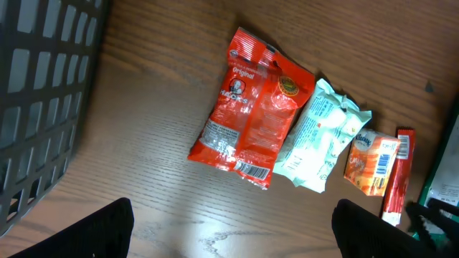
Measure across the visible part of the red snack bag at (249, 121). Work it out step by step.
True size ≈ 15.3 cm
Edge pixels: (230, 171), (278, 50)
Apparent size = √((278 − 230)² + (171 − 50)²) = 130 px
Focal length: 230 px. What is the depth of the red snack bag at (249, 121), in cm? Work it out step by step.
Distance = focal length × true size ÷ apparent size = 230 × 15.3 ÷ 130 = 27.1 cm
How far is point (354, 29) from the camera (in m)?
0.286
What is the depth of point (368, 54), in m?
0.294
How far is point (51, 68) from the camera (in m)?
0.169
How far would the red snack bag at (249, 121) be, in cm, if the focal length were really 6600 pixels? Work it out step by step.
Distance = focal length × true size ÷ apparent size = 6600 × 15.3 ÷ 130 = 776.8 cm
